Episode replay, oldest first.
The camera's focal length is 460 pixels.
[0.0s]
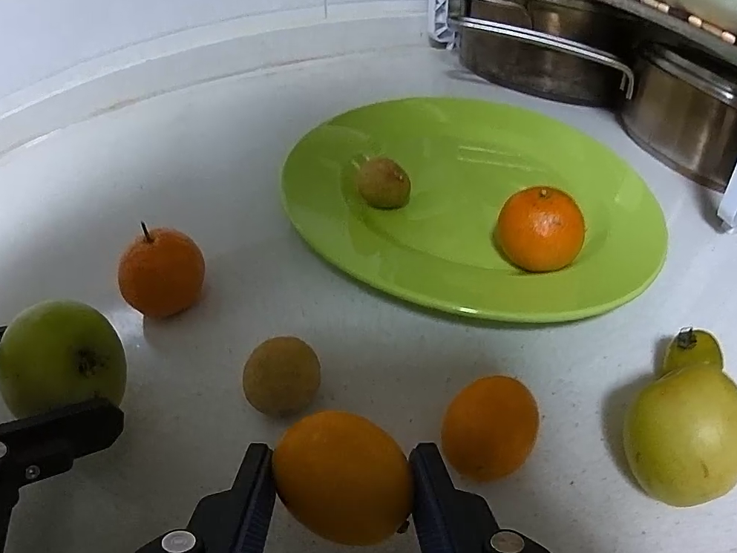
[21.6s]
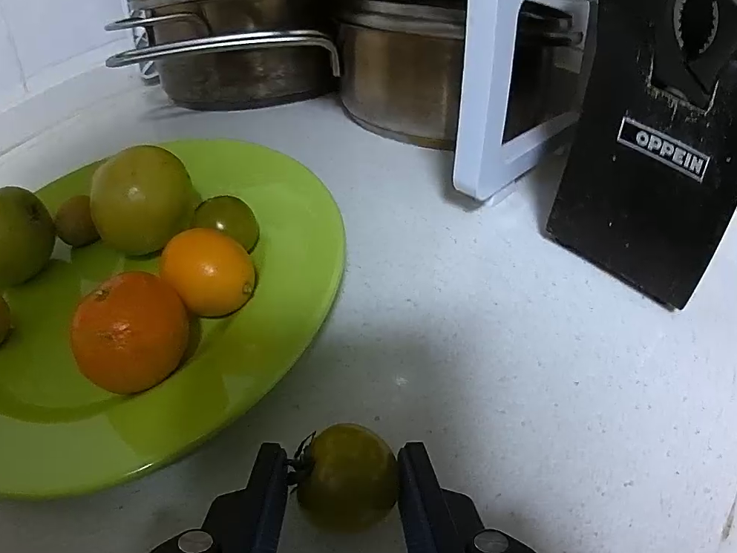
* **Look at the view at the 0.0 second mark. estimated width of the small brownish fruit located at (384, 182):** 1.1in.
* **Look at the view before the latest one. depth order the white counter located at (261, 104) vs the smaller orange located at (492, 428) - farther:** The white counter.
